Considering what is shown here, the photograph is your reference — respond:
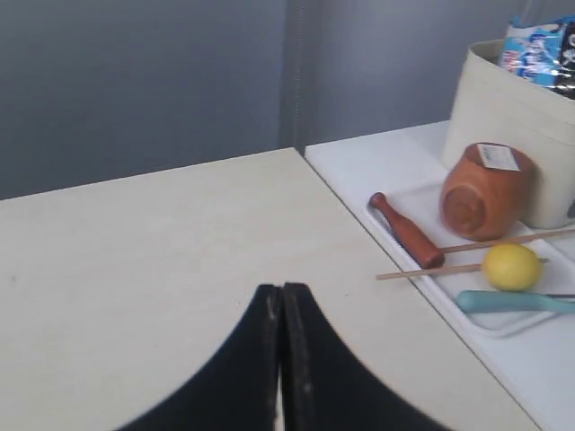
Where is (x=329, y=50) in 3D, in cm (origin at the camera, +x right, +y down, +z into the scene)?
(9.9, -33.8, 102.5)

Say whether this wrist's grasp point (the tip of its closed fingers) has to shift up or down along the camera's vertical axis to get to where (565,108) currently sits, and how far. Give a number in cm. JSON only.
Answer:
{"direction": "up", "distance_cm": 14.2}

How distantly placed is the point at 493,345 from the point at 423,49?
2.782 feet

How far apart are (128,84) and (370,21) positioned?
556mm

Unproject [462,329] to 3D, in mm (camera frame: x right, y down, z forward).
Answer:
(193, 146, 490)

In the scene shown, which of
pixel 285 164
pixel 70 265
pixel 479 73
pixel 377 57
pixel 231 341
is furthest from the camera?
pixel 377 57

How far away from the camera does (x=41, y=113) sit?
83.2 cm

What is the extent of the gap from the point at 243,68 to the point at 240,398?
95.1 centimetres

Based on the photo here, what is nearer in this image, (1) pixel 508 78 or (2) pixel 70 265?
(2) pixel 70 265

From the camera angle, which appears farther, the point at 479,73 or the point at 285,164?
the point at 285,164

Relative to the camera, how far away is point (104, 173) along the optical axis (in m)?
0.951

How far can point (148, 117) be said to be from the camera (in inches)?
36.41

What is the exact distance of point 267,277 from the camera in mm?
548

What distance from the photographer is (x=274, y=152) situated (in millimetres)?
795

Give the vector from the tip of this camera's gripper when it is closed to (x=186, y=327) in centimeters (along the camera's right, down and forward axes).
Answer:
(-10.8, 11.0, 36.5)

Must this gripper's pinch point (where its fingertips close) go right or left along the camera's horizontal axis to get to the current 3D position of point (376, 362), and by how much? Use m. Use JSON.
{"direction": "right", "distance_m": 0.093}

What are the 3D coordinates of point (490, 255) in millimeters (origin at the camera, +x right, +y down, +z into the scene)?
(247, 70, 538)

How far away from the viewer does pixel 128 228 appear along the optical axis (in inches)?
24.26

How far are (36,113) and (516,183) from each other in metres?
0.811

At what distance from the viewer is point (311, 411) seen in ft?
0.207

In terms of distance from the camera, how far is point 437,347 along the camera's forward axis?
1.548 feet

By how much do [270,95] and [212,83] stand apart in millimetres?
147

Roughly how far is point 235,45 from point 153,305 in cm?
60.9

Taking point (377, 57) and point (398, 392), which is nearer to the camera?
point (398, 392)

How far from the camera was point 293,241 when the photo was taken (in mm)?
600

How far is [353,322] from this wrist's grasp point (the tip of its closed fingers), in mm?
398

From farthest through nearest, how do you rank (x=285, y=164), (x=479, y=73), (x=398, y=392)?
1. (x=285, y=164)
2. (x=479, y=73)
3. (x=398, y=392)
